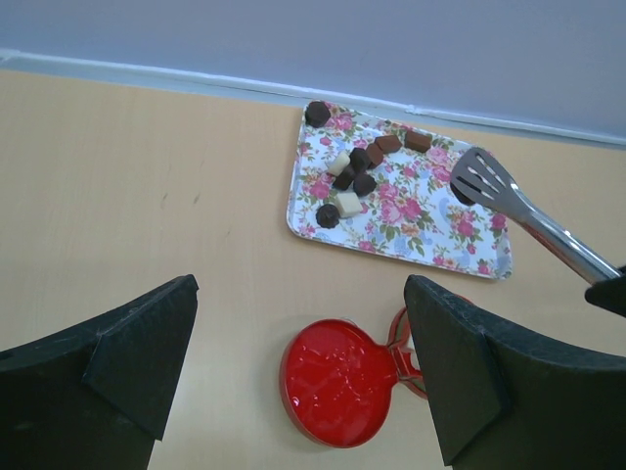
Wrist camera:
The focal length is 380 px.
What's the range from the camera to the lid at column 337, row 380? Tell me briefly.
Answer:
Estimated at 35.2 centimeters.
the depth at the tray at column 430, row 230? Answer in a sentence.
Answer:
Its depth is about 48.7 centimeters.
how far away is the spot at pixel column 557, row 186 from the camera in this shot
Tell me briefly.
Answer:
Looks like 59.1 centimeters.
